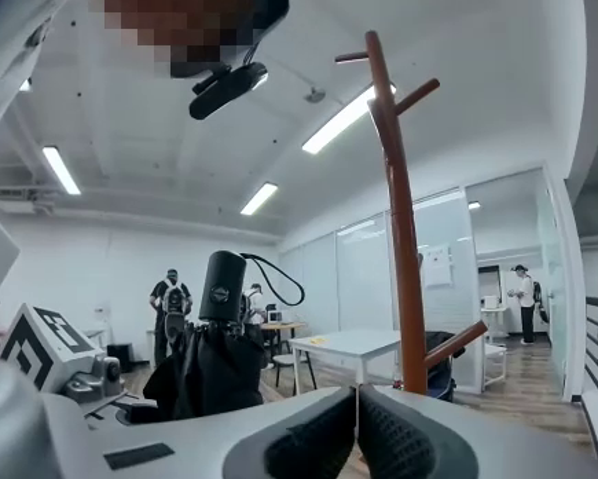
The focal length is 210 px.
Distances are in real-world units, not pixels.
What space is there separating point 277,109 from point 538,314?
6038mm

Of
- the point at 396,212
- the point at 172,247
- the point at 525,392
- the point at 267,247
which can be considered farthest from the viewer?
the point at 267,247

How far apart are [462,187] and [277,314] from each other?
371.7 cm

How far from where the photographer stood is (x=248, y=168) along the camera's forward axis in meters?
4.240

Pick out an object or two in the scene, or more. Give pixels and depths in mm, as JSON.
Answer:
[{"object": "wooden coat stand", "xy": [400, 205], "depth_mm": 283}]

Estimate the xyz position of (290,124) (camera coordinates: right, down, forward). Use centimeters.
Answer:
(-19.0, -179.3, 323.8)

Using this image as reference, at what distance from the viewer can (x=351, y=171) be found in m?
3.635

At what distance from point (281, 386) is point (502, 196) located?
5410mm

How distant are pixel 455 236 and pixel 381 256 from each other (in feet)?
3.546

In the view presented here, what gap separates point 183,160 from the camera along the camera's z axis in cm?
400.7

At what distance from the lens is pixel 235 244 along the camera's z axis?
5.215m

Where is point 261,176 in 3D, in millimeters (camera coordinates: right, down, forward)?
(-774, -1277, 4409)

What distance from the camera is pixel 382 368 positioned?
91.62 inches

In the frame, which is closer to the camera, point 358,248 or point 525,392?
point 525,392

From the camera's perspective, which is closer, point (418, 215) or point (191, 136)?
point (418, 215)

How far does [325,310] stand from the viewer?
11.778 ft

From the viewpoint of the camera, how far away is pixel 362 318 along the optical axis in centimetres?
284.2

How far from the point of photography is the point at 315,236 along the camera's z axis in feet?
13.782
